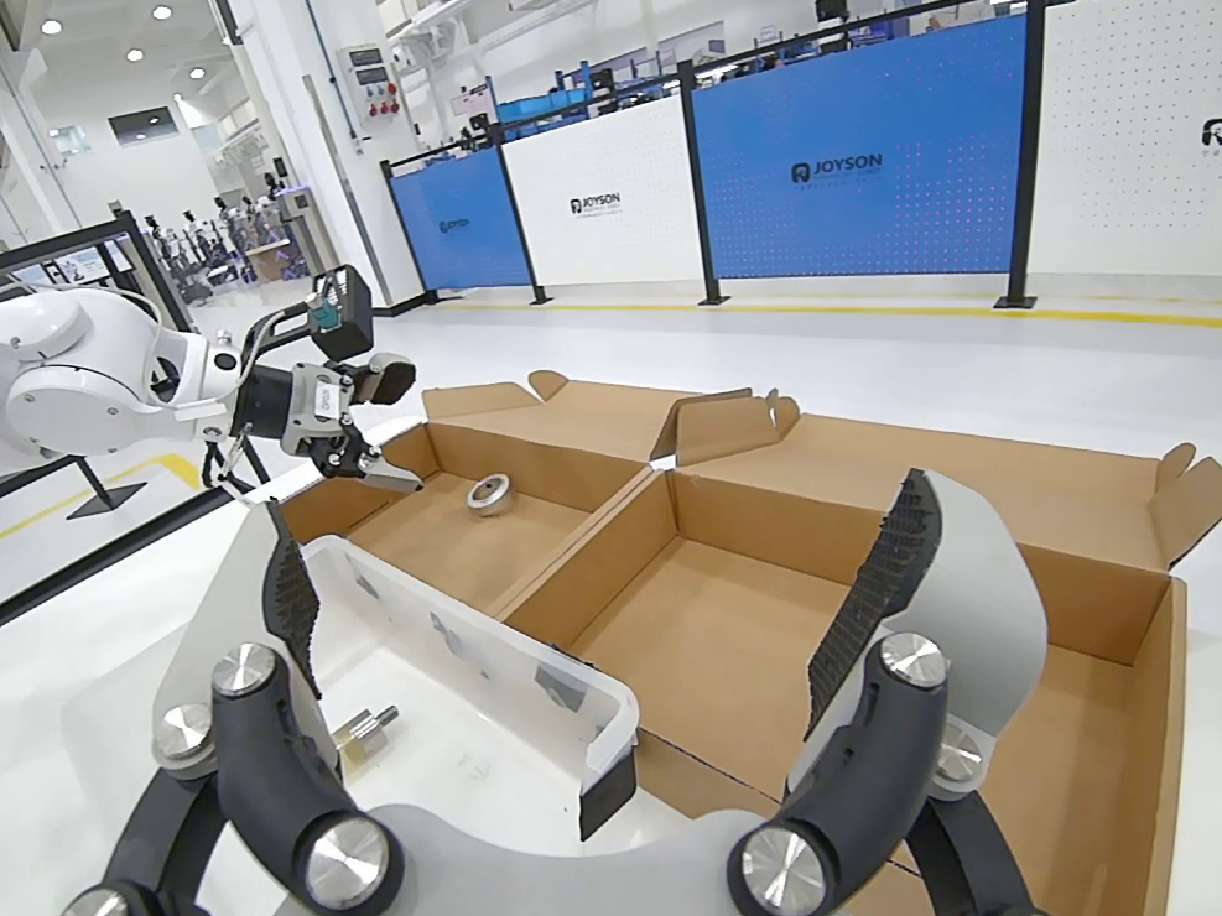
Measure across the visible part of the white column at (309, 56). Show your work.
Real size ≈ 86.0 cm
Endpoints: (253, 74), (384, 34)
Size in the image = √((384 - 253)² + (74 - 34)²) = 137 px
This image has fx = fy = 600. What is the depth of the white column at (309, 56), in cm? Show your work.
Depth = focal length · real size / size in the image = 600 · 86.0 / 137 = 376.6 cm
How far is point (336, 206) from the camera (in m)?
4.07
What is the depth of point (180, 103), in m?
4.93
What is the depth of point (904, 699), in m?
0.07
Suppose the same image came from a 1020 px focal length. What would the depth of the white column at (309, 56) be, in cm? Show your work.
Depth = focal length · real size / size in the image = 1020 · 86.0 / 137 = 640.3 cm
